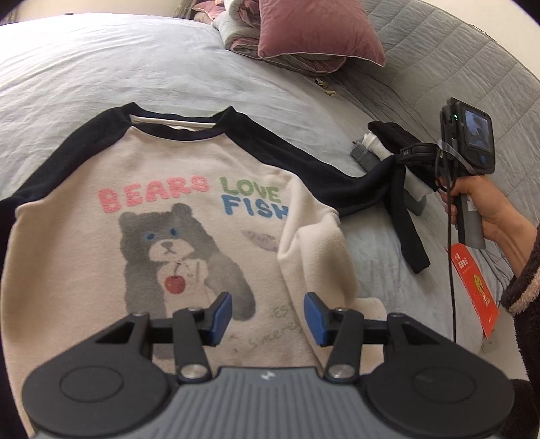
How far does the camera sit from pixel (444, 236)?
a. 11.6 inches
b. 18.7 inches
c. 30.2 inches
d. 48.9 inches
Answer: b.
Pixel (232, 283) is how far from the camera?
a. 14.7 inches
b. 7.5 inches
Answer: b.
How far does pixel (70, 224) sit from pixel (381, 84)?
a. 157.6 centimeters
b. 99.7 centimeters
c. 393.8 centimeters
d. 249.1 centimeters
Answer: b.
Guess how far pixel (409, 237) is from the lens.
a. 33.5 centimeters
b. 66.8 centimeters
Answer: a.
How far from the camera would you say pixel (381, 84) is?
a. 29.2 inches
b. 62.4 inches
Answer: a.
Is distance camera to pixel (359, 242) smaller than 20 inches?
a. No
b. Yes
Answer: b.
